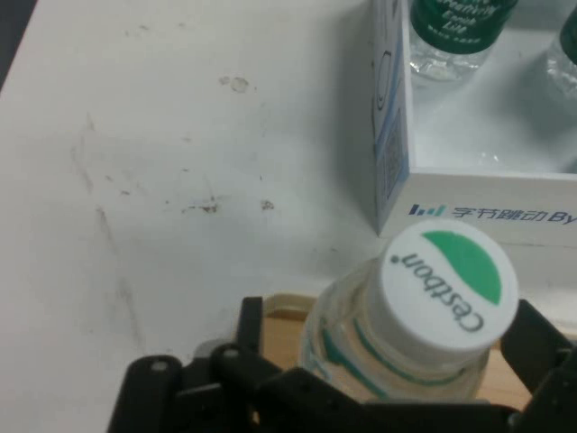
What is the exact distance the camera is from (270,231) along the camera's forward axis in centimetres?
33.2

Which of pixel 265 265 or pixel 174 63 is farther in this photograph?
pixel 174 63

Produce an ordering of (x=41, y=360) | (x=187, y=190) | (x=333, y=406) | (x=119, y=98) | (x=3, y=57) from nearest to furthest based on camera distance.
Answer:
(x=333, y=406)
(x=41, y=360)
(x=187, y=190)
(x=119, y=98)
(x=3, y=57)

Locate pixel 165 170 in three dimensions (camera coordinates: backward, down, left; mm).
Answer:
(-347, -29, 79)

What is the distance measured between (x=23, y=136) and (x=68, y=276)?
0.104 m

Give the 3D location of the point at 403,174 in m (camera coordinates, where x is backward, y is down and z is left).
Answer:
(-0.276, -0.021, -0.058)

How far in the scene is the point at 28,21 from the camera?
1.335ft

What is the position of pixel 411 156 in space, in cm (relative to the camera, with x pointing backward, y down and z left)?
(-26.6, -2.9, -6.0)

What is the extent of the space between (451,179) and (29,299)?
0.786 ft

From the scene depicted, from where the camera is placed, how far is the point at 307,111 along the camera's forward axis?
369 millimetres

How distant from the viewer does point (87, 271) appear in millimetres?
319

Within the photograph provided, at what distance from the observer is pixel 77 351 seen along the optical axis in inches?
11.83

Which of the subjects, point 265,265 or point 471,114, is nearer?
point 265,265

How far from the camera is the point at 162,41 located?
1.280 ft

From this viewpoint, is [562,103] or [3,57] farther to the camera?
[3,57]

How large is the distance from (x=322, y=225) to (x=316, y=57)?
0.131m

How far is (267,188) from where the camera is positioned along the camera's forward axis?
13.55 inches

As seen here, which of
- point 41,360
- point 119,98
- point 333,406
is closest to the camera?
point 333,406

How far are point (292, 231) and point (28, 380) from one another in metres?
0.166

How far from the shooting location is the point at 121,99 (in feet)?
1.210

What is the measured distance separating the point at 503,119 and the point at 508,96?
0.063ft

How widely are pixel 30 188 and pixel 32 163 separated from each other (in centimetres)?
1.8

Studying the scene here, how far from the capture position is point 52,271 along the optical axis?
319 mm
